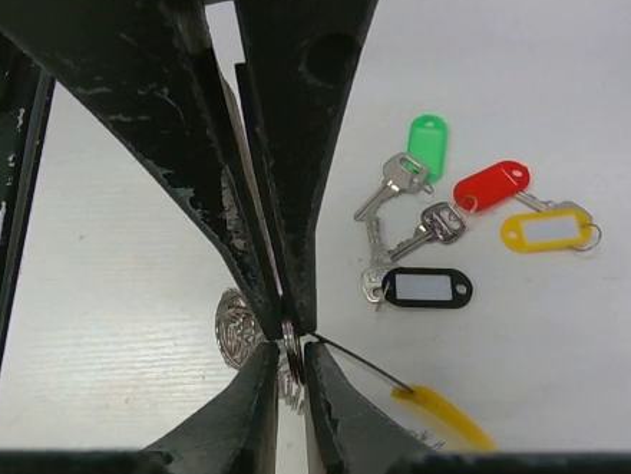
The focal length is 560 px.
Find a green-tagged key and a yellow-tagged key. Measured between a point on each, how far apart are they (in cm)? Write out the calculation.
Green-tagged key: at (428, 144), depth: about 32.9 cm
Yellow-tagged key: at (554, 230), depth: about 30.6 cm
Offset across the image: about 8.3 cm
Depth offset = 32.9 - 30.6 = 2.3 cm
Distance = sqrt(offset across the image^2 + depth offset^2) = sqrt(8.3^2 + 2.3^2) = 8.6 cm
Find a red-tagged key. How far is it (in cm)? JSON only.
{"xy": [485, 188], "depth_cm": 31.5}
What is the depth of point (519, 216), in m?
0.311
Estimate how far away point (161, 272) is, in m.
0.308
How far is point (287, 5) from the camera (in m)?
0.063
